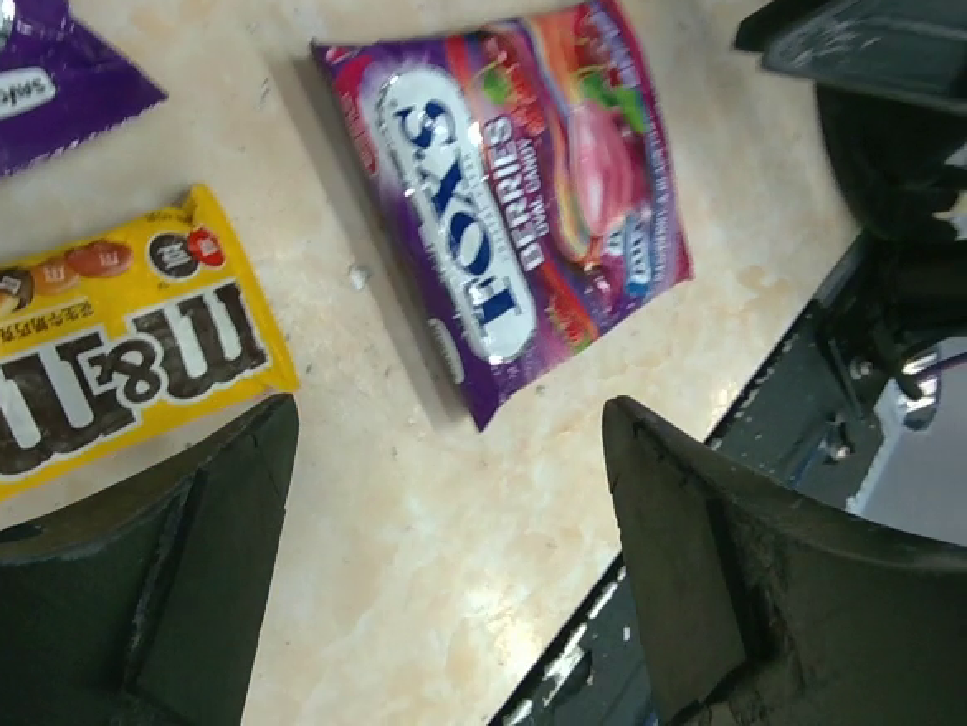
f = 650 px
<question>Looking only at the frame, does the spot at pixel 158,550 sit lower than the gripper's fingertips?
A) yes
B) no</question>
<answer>A</answer>
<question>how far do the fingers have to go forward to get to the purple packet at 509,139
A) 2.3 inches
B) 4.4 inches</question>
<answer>B</answer>
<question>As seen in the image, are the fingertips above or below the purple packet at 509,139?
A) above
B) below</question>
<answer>B</answer>
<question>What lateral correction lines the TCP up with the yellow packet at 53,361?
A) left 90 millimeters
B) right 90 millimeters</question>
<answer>A</answer>
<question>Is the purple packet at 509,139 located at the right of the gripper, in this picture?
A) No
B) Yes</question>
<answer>B</answer>
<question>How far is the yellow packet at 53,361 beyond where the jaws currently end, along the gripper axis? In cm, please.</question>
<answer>0.6 centimeters.</answer>
